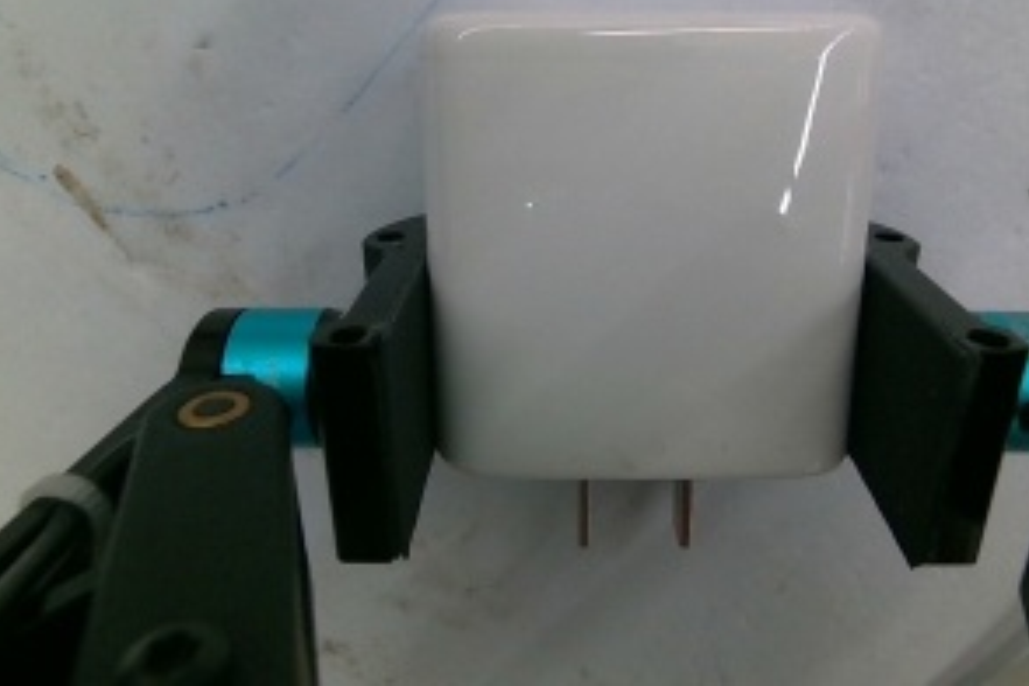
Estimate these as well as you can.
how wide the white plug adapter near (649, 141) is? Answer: 1.7 in
